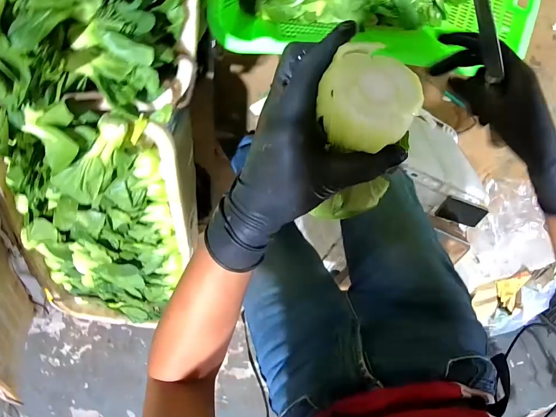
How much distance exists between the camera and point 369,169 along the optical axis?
199 millimetres

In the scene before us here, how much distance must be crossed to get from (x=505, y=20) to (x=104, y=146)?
2.991ft

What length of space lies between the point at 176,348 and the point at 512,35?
848mm

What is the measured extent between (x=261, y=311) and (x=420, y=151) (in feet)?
1.888

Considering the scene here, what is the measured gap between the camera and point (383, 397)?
0.336m

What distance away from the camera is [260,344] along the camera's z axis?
0.522 meters

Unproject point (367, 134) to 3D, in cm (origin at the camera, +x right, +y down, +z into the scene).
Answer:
(4.7, -3.9, 17.4)

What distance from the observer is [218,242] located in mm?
248

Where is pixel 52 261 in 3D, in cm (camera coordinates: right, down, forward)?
(-61.9, 14.8, 78.8)

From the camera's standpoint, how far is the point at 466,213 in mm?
869

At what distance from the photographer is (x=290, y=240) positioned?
662mm

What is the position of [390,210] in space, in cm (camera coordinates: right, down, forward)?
(17.9, 0.3, 53.5)

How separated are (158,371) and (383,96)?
298 mm

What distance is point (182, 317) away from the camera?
27.5 cm

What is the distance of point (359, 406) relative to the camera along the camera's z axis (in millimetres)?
342

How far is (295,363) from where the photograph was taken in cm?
44.5
